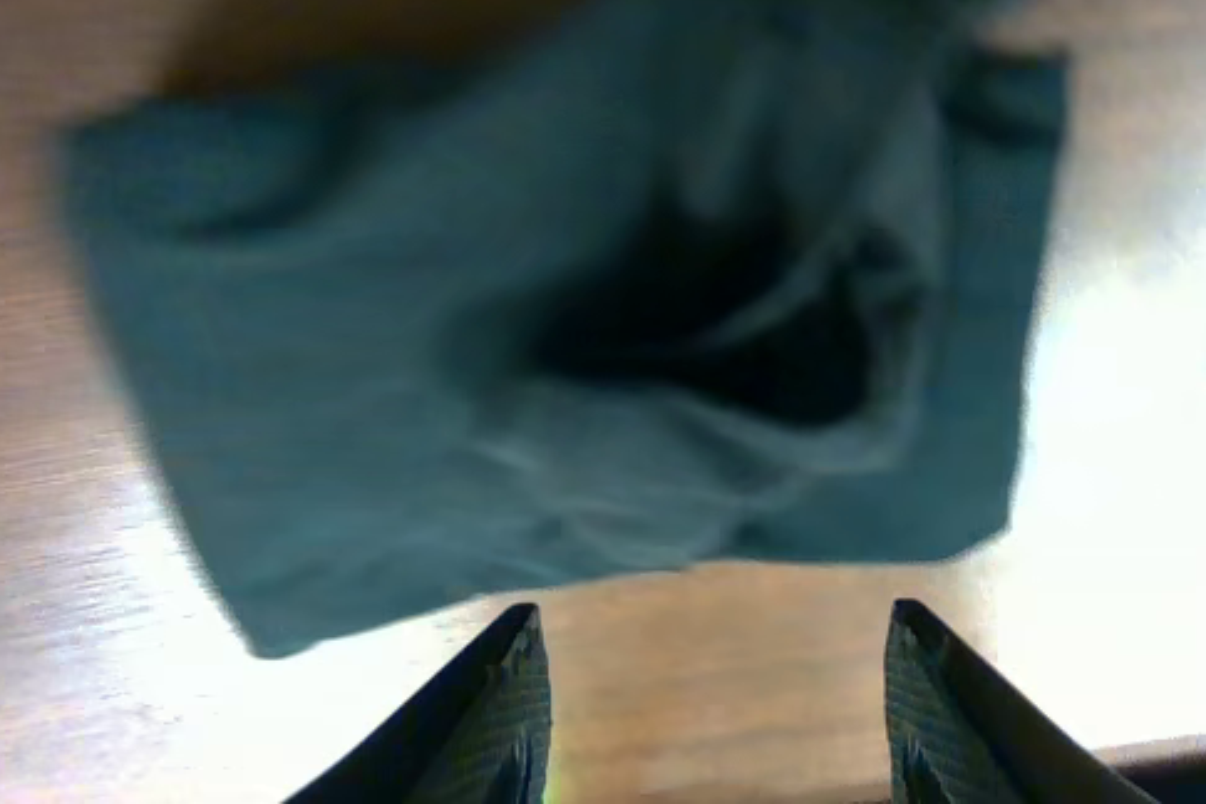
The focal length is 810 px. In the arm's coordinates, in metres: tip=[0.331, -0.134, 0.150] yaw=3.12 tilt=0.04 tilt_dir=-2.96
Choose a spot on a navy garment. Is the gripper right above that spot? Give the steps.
Navy garment: at (567, 311)
Where the gripper would land: (701, 271)
Offset right in the picture: about -0.035 m
Offset up in the picture: about -0.010 m
Picture right, in the arm's axes = (cos(yaw), sin(yaw)) = (cos(3.12), sin(3.12)) = (-1.000, 0.022)
Picture up, in the arm's axes = (-sin(yaw), cos(yaw)) = (-0.022, -1.000)
Move = offset right * picture right + offset up * picture up = -0.035 * (-1.000, 0.022) + (-0.010) * (-0.022, -1.000) = (0.035, 0.009) m
New position = tip + move = (0.331, -0.134) + (0.035, 0.009) = (0.366, -0.125) m
Distance to move = sqrt(0.035^2 + 0.009^2) = 0.036 m
Lined up (within 0.02 m)? 0.036 >= 0.02, so no
